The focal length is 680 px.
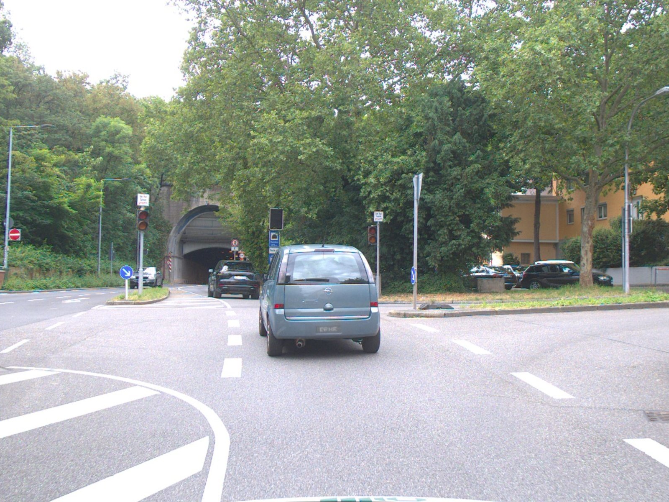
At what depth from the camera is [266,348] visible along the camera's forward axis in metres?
11.0

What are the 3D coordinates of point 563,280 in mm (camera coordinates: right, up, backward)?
(11078, -1381, -32589)

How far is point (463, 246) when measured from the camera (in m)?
27.7

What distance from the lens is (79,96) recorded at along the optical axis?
211 ft

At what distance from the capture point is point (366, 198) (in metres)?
31.0

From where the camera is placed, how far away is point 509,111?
28.0 m

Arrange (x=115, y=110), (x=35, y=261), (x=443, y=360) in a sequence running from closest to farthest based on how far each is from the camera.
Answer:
(x=443, y=360), (x=35, y=261), (x=115, y=110)

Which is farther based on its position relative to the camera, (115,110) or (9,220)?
(115,110)

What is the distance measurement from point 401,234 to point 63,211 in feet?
88.7

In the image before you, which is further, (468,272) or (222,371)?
(468,272)

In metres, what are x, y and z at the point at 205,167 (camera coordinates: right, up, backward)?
(-8.23, 5.11, -43.11)

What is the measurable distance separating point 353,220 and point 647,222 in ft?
73.1

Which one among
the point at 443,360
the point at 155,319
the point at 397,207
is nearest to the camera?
the point at 443,360

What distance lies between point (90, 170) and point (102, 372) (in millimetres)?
48964

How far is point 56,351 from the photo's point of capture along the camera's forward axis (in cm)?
1095

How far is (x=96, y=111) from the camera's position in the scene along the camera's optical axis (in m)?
63.0

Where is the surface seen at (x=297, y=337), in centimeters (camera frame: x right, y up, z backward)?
(-50, -111, -907)

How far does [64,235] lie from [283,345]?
140 feet

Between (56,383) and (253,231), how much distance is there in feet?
123

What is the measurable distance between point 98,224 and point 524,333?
54002mm

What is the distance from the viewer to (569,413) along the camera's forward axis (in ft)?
21.0

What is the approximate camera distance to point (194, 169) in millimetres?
43664

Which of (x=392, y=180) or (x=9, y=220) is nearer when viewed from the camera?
(x=392, y=180)
